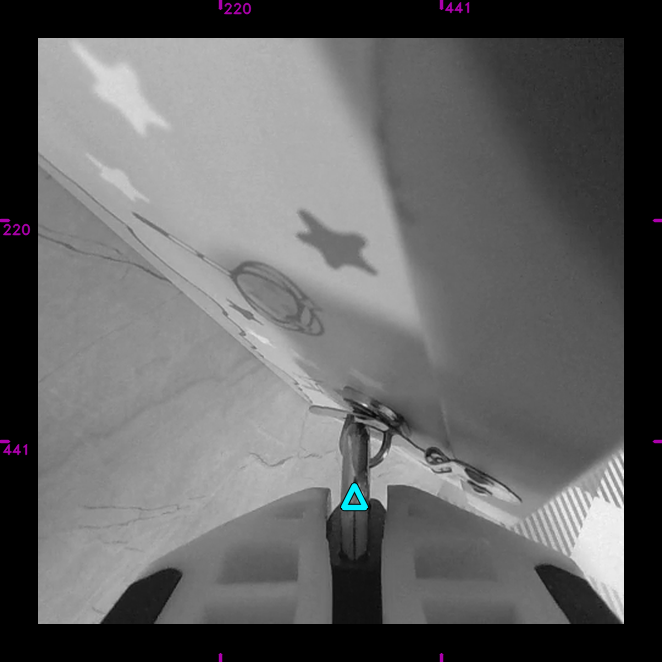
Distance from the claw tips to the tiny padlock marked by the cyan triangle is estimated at 15 mm.
